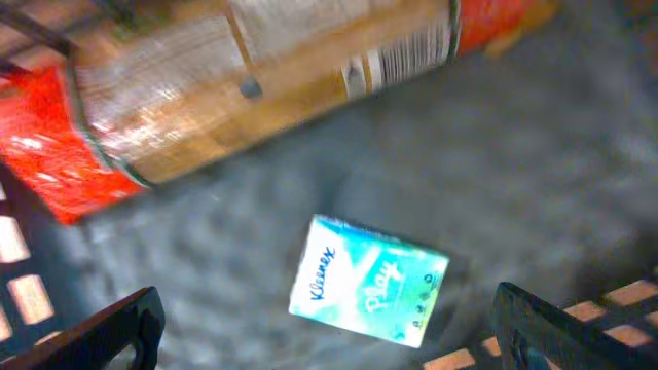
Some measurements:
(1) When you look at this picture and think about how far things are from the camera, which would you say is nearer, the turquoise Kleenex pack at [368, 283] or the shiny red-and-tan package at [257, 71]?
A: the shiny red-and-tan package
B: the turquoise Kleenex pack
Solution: A
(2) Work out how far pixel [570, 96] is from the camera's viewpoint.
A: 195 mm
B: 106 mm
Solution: A
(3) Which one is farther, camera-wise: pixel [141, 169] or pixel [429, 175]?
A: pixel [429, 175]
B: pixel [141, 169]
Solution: A
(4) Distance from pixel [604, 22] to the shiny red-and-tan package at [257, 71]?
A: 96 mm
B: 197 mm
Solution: B
